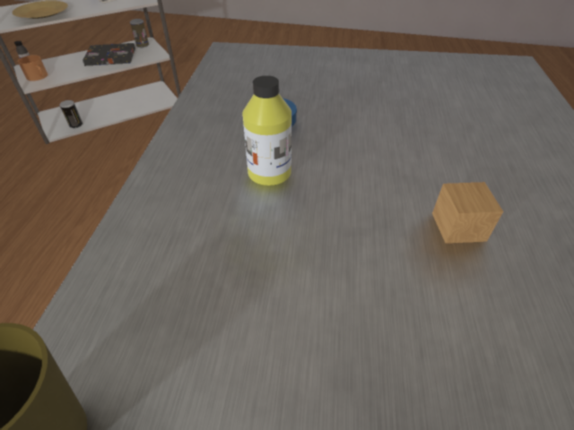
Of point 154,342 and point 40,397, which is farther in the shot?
point 154,342

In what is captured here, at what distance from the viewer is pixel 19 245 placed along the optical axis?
142.2cm

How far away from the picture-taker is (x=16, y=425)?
22.0 cm

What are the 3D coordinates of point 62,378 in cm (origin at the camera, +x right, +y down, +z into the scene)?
(-15.4, 11.2, 26.7)

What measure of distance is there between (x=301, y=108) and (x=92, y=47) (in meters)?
1.759

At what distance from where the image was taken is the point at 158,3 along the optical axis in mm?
1754

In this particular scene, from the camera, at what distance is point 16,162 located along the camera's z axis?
69.54 inches

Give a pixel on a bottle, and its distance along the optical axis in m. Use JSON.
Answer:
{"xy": [267, 133], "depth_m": 0.459}

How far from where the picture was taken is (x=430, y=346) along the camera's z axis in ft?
1.171

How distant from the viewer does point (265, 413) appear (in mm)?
317

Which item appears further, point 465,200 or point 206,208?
point 206,208

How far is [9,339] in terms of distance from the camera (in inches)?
10.49

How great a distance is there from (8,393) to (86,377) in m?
0.058

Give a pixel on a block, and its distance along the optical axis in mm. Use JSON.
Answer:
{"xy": [466, 212], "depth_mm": 410}

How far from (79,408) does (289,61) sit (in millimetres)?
685

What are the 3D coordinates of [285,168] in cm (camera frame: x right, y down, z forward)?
(-0.2, -6.0, 50.8)

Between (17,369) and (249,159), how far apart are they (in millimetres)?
320

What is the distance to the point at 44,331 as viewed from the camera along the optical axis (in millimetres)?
368

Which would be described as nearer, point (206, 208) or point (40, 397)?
point (40, 397)
